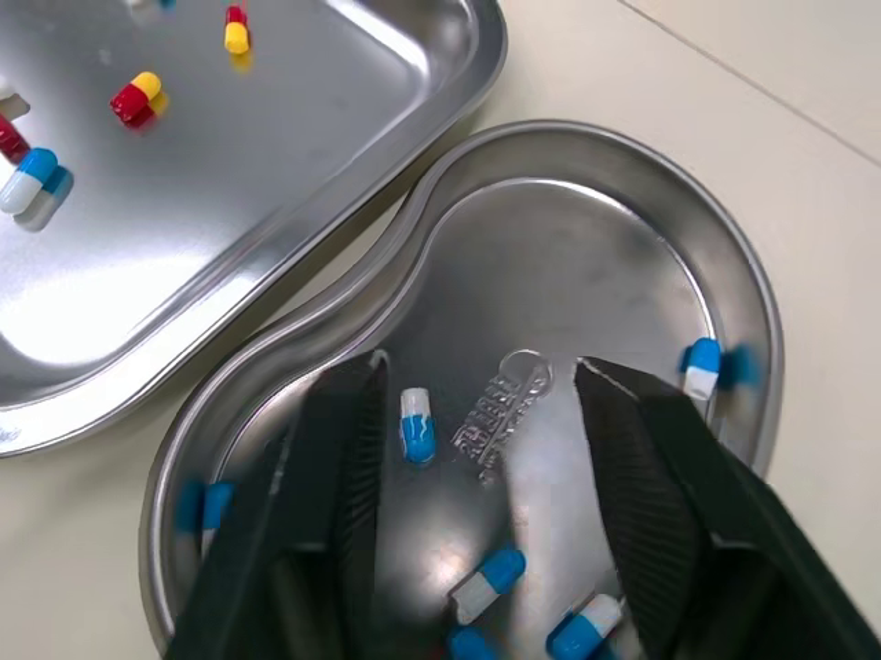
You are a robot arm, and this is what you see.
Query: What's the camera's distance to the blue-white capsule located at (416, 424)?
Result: 14.3 cm.
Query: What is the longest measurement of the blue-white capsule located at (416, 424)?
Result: 2.1 cm.
